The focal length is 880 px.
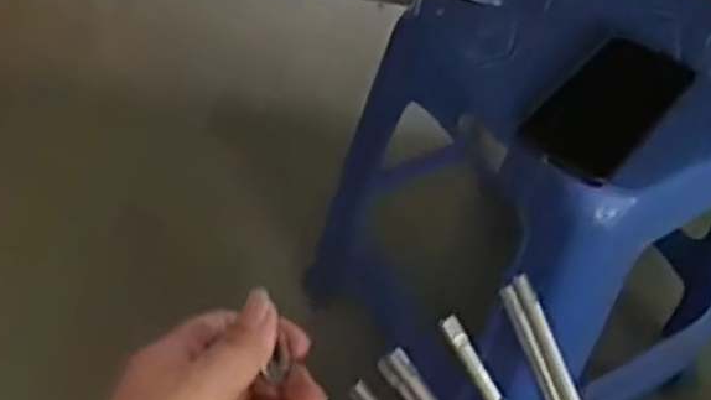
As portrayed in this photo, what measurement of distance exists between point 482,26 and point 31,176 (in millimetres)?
1025

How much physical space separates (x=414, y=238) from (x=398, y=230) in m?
0.019

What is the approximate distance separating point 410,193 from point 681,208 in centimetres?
32.7

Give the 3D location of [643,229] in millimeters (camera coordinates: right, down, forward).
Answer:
(218, 23, 678)

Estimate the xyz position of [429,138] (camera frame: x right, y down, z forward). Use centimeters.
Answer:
(8.3, -7.0, 100.4)

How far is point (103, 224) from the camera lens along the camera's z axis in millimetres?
1599

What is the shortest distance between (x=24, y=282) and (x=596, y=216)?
46.46 inches

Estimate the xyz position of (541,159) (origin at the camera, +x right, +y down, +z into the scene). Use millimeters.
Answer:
(137, -30, 654)

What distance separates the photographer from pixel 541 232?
0.673m

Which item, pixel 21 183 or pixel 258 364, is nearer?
pixel 258 364

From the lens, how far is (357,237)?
0.979m

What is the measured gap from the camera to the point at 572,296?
68.4cm

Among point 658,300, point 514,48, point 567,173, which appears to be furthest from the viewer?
point 658,300

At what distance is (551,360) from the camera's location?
0.379 metres

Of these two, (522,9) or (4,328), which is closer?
(522,9)

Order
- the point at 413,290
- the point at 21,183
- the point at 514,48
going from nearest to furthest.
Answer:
the point at 514,48
the point at 413,290
the point at 21,183

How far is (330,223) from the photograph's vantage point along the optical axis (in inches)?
38.89

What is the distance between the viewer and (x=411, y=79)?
0.771m

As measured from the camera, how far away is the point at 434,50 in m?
0.751

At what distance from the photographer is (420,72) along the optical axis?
76.3cm

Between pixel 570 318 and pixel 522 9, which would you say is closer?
pixel 570 318

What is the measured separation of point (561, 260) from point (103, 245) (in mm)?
1131

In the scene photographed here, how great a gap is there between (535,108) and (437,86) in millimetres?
108
